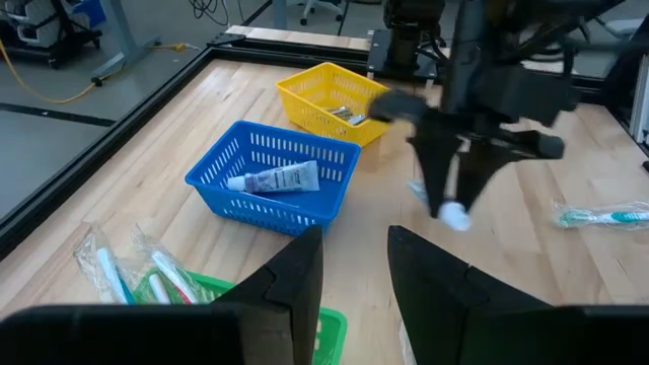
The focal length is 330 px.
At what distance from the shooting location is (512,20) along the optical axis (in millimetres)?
236

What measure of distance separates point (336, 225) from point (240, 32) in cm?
55.9

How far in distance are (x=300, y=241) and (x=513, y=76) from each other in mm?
220

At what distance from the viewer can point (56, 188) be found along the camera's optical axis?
0.357 metres

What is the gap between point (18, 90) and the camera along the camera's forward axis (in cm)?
215.3

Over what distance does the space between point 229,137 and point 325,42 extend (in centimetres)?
43.3

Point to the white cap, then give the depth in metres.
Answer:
(453, 214), 0.292 metres

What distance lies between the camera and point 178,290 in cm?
22.4

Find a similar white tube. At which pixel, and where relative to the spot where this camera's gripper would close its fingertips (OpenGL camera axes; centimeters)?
[274, 180], offset (-6.9, 2.4, -26.0)

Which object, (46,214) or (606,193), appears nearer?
(46,214)

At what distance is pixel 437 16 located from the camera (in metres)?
0.514

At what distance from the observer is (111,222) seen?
34.5 cm

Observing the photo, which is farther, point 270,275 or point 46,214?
point 46,214

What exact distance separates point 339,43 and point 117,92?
208.7 centimetres

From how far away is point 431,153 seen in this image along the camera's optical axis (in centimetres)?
28.2

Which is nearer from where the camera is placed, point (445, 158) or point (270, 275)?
point (270, 275)

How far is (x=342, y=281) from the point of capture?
0.306 m

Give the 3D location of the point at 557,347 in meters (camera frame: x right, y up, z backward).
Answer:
(0.027, -0.019, -0.038)

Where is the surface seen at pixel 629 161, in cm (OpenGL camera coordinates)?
(42.4, 3.4, -45.7)
